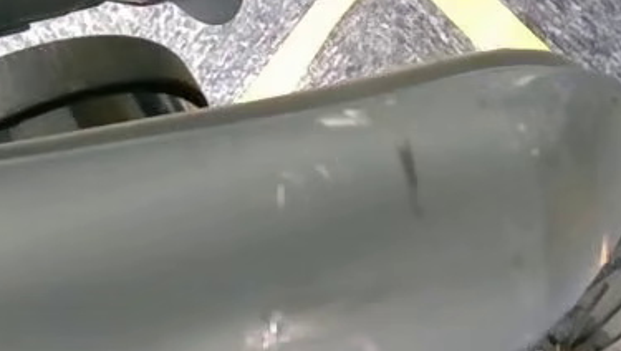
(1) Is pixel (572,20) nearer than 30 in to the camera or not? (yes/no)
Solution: yes
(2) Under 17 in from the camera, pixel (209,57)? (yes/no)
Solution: no
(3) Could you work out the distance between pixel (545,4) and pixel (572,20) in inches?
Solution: 1.1
